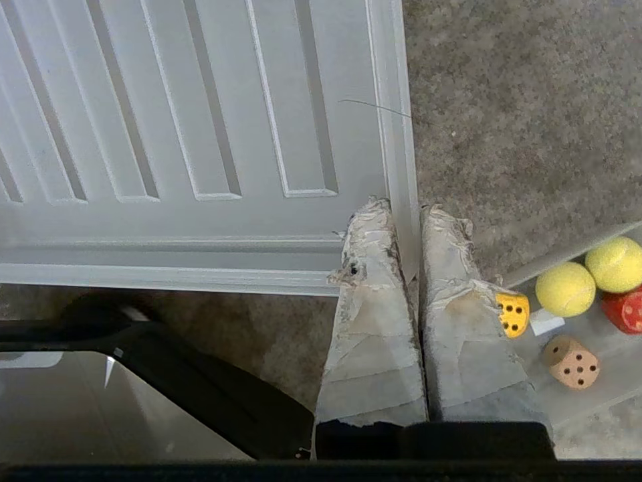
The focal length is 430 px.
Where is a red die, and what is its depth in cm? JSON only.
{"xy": [632, 308], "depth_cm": 50.7}
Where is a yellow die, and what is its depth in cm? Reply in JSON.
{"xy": [514, 305], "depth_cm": 50.9}
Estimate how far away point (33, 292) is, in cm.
59.9
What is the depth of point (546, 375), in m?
0.555
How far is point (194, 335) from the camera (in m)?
0.593
